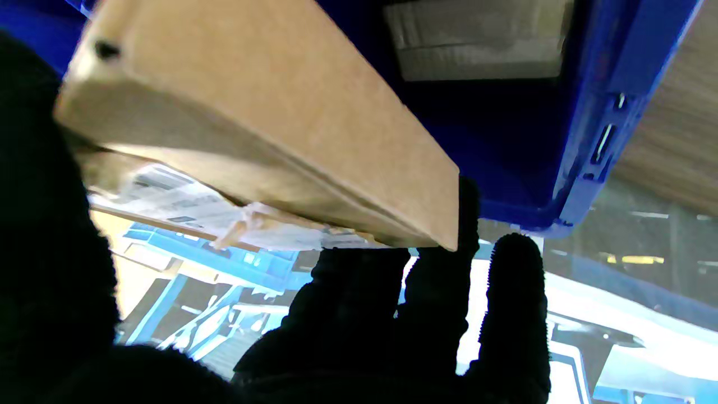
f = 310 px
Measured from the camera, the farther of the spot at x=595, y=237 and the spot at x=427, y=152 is the spot at x=595, y=237.
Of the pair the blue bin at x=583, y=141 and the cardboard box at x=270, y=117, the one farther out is the blue bin.
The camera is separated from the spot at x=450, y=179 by 10 centimetres.
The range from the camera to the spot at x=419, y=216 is 9 centimetres.
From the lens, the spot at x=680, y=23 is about 9 centimetres away.
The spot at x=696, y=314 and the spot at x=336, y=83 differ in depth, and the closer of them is the spot at x=336, y=83.
